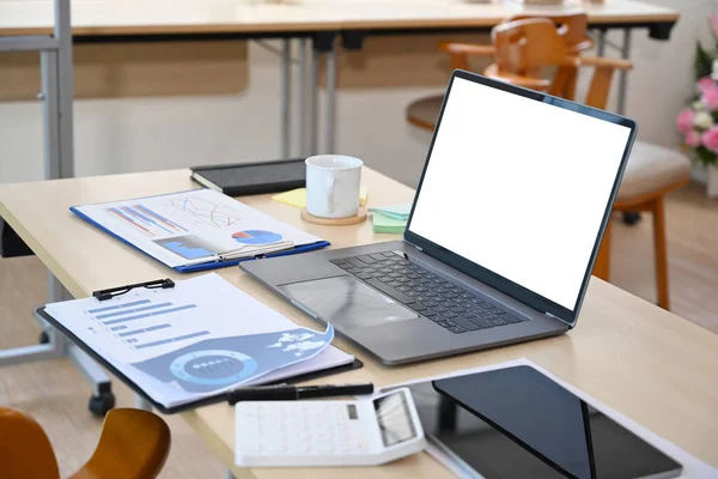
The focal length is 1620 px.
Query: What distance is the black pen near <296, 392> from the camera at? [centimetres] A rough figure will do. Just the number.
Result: 150
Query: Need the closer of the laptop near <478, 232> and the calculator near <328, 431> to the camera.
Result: calculator
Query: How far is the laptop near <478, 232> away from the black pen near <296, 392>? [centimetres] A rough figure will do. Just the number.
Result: 40
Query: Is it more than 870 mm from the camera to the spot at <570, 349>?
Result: yes
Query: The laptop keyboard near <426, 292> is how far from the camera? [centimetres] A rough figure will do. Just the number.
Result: 177
